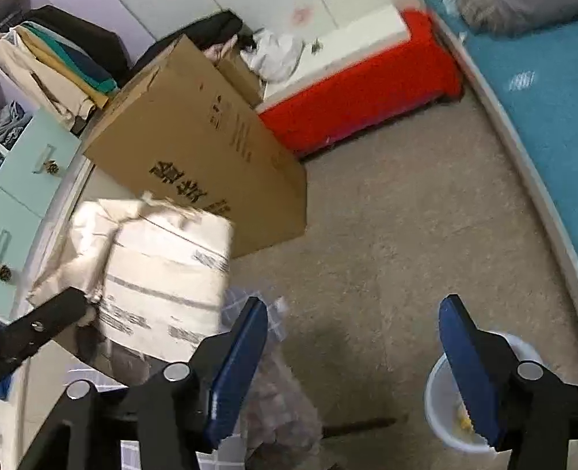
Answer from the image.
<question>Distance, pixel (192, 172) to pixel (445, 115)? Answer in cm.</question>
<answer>Approximately 100.1 cm.</answer>
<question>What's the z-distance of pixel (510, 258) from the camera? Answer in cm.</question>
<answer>Approximately 88.4 cm.</answer>
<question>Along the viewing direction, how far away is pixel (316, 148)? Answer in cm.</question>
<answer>Approximately 151.0 cm.</answer>
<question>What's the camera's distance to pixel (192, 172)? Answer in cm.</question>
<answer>Approximately 116.7 cm.</answer>
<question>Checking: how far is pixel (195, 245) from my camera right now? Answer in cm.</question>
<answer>Approximately 16.4 cm.</answer>
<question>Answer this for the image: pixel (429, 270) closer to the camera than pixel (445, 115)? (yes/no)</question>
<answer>Yes.</answer>
